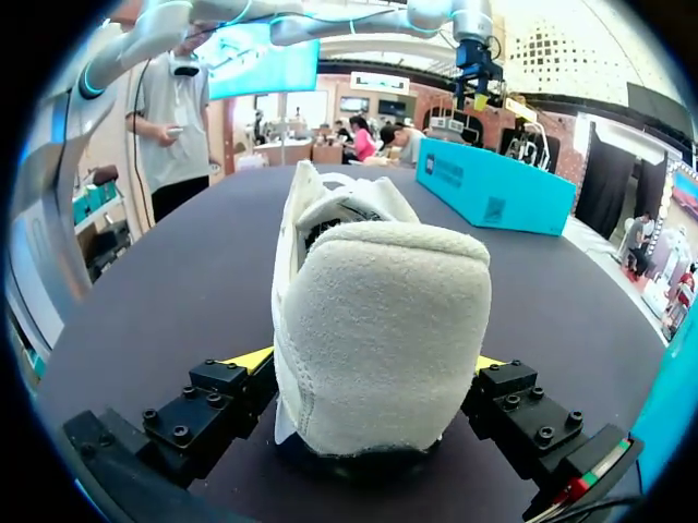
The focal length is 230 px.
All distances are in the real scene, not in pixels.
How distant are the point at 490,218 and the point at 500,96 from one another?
21.812ft

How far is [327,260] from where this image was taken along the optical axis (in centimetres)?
4.5

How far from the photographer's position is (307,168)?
0.115m

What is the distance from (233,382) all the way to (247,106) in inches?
197.29

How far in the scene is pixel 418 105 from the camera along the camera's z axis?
5.009 metres

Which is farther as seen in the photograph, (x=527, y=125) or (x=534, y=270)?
(x=527, y=125)

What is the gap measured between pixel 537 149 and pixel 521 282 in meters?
5.523

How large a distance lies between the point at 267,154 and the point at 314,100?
12.781 feet

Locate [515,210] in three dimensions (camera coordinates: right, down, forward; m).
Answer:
(0.293, -0.111, 0.366)

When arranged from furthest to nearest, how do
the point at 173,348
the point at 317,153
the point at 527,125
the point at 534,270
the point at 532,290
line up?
1. the point at 527,125
2. the point at 317,153
3. the point at 534,270
4. the point at 532,290
5. the point at 173,348

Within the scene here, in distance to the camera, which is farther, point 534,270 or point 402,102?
point 402,102

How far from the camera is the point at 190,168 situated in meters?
0.729

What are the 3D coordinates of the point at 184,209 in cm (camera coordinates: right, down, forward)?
(-41.0, -13.3, 39.4)

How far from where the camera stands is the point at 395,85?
466.7 centimetres

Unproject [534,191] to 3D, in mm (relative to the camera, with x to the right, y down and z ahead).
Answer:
(338, -152, 344)

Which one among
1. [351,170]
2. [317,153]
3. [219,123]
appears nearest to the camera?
[351,170]

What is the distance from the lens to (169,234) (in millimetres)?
292

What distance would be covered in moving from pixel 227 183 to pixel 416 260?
0.737m

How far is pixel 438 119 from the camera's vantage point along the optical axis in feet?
14.119

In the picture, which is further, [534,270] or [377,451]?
[534,270]

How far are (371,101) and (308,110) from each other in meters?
1.667

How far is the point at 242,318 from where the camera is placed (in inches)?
6.73

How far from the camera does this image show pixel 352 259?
0.043 meters
